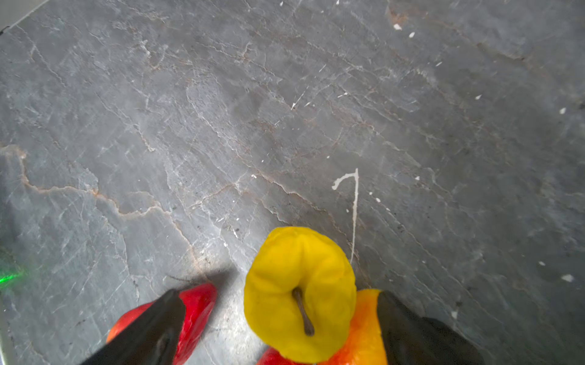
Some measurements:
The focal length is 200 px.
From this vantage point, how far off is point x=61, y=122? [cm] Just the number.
20.8
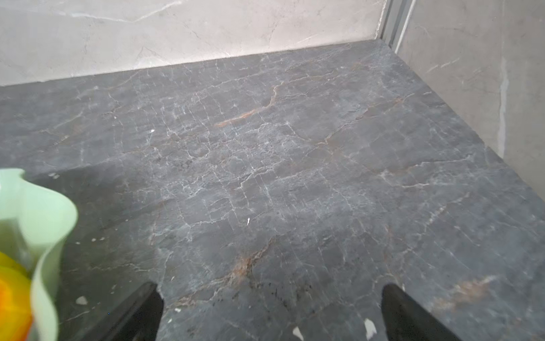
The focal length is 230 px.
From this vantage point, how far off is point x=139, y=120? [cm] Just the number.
29.9
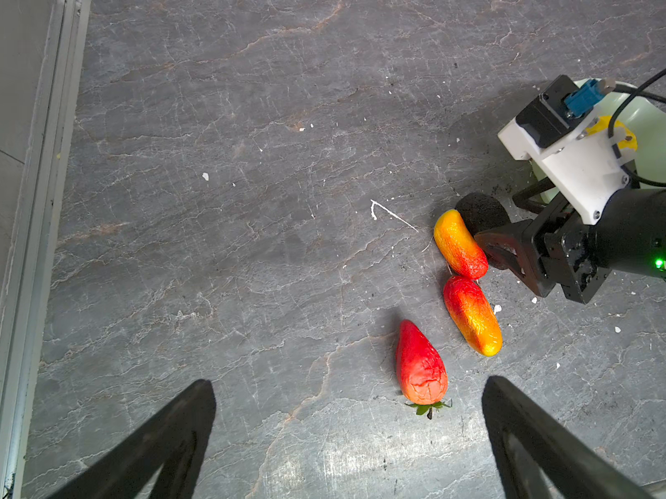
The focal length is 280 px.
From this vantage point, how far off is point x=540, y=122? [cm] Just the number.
18.4
